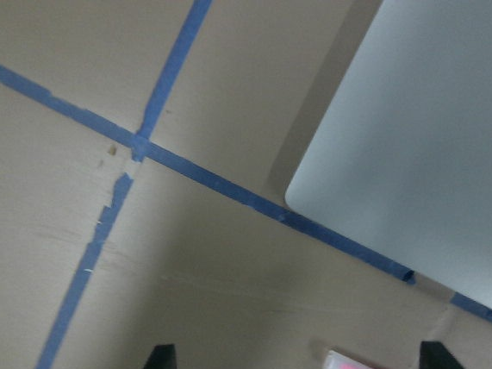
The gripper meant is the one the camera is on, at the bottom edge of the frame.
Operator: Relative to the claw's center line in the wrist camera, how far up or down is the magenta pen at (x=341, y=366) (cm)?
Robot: You need 6.5 centimeters down.
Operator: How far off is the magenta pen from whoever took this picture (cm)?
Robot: I'd estimate 27.6 centimeters.
